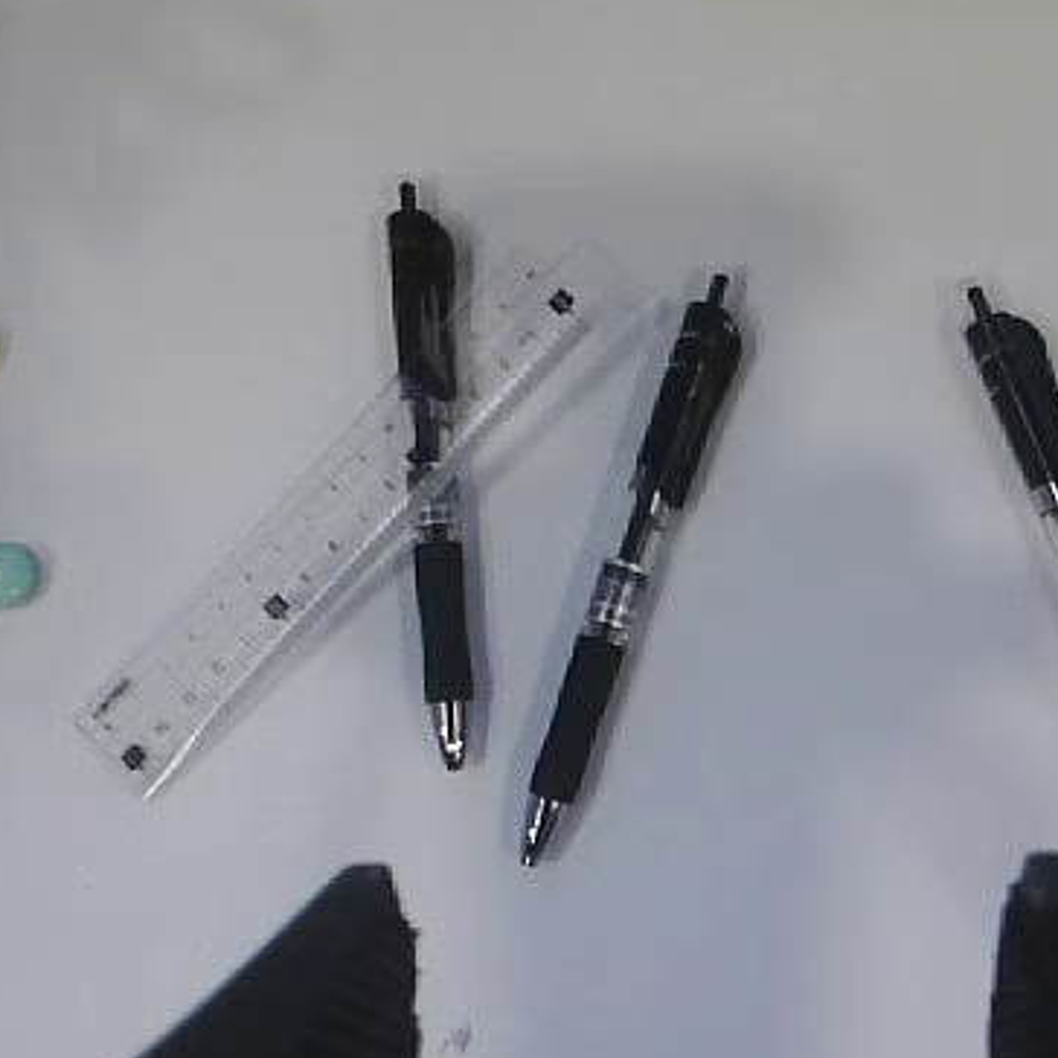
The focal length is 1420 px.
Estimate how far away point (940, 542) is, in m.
0.334
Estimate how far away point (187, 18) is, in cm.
38.1
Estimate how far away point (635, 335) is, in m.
0.351
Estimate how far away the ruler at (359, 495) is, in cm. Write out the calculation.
Actual size ≈ 17.3 cm
Opposite edges: (97, 746), (609, 259)
Apparent size = √((609 − 97)² + (746 − 259)²) = 707 px
Depth = focal length × actual size / apparent size = 1420 × 17.3 / 707 = 34.7 cm
